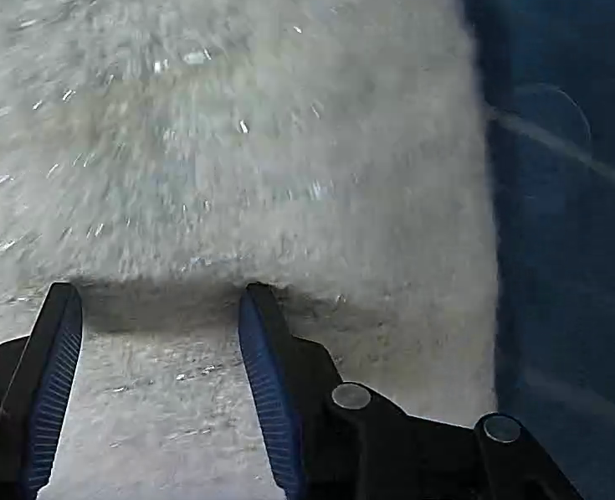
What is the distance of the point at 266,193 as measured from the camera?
127mm

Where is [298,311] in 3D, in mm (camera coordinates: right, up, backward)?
(-2, -17, -139)

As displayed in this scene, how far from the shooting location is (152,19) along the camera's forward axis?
0.11 metres

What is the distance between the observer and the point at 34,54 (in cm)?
11.0

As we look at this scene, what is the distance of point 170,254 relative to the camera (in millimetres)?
132

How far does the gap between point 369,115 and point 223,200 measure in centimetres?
4.2

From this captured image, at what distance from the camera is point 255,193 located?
4.99 inches

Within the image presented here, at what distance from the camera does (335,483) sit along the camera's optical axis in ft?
0.26

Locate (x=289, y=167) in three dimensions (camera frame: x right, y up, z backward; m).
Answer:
(-0.004, 0.020, -0.125)

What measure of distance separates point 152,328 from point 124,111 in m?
0.06

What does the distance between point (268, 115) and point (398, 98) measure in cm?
3.2

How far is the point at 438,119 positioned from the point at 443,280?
43mm

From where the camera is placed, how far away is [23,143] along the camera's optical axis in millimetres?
119

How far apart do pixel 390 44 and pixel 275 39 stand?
1.08 inches

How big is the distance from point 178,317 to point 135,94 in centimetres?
6.2

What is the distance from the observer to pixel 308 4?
0.11 m

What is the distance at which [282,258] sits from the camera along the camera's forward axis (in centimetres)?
13.4

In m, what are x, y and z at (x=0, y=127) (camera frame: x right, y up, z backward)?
(-0.081, 0.031, -0.117)
